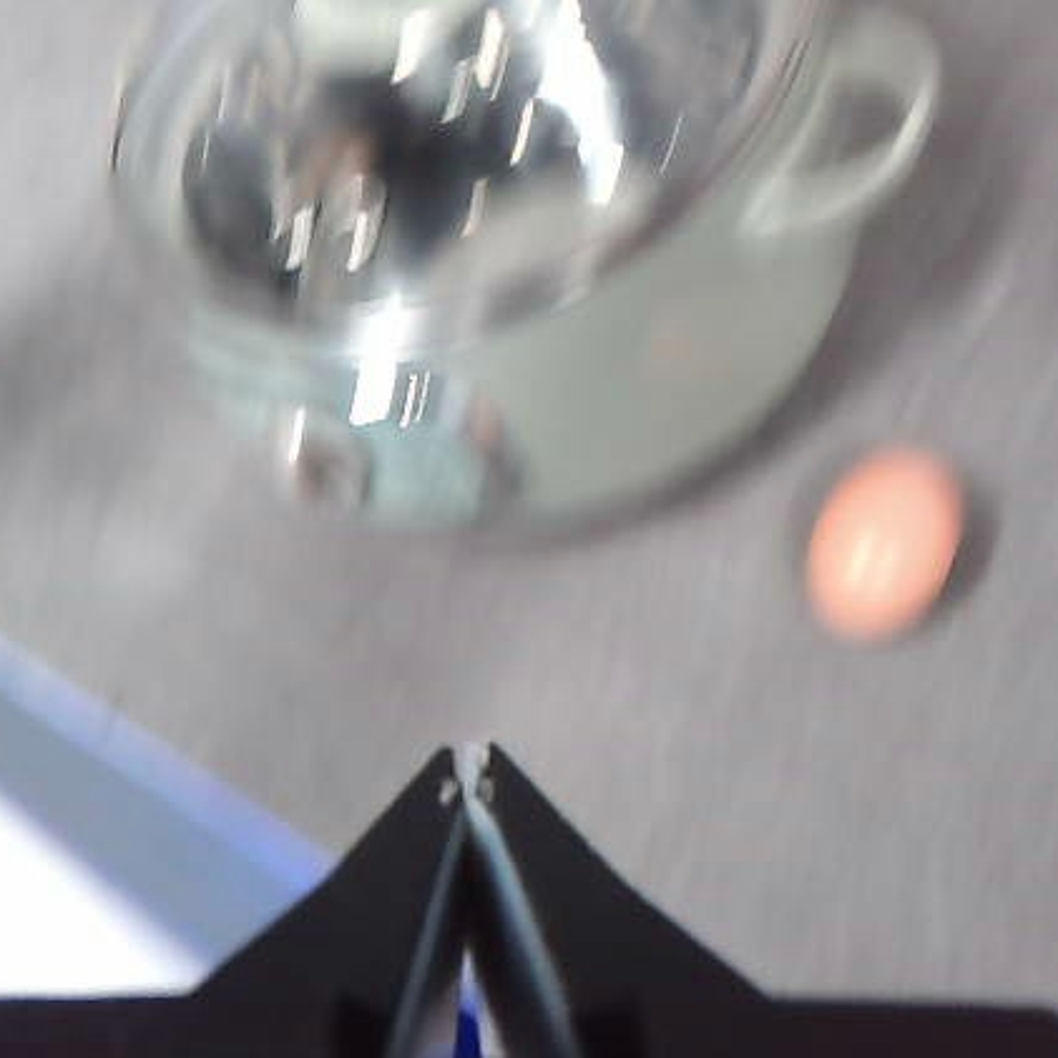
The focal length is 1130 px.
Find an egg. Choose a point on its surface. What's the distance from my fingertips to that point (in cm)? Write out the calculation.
Where the fingertips would meet: at (468, 775), depth ≈ 13.4 cm
Egg: at (885, 541), depth ≈ 34.8 cm
Ahead = object depth - fingertip depth = 34.8 - 13.4 = 21.4 cm
Right of the fingertips ≈ 12.8 cm
Down from the fingertips ≈ -3.1 cm
Straight-line distance = √(ahead² + right² + down²) = √(21.4² + 12.8² + (-3.1)²) = 25.1 cm
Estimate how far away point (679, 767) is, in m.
0.377
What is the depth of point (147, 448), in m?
0.527
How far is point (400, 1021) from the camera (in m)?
0.081
